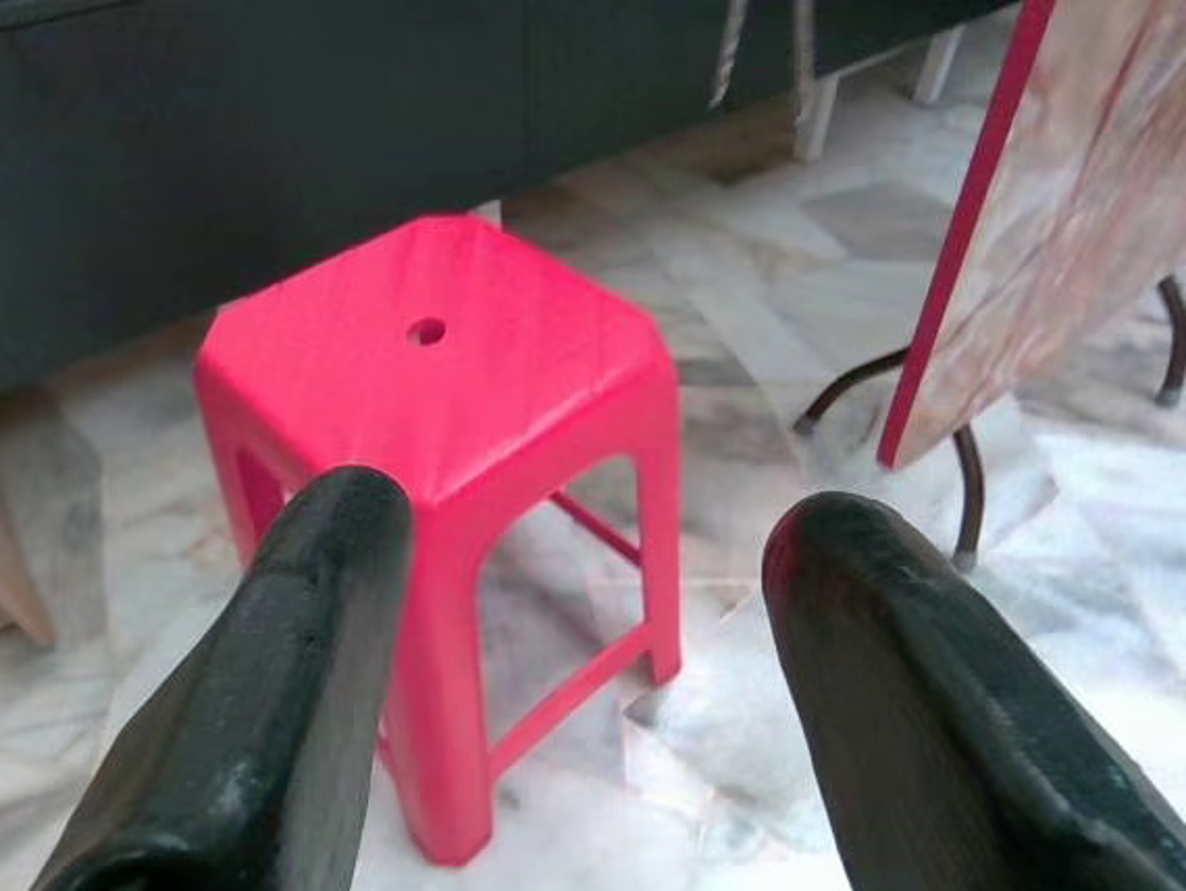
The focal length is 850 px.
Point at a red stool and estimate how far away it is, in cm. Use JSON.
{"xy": [444, 359], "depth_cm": 59.9}
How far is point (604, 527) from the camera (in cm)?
88.8
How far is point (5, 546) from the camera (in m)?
1.000
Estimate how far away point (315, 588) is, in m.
0.072
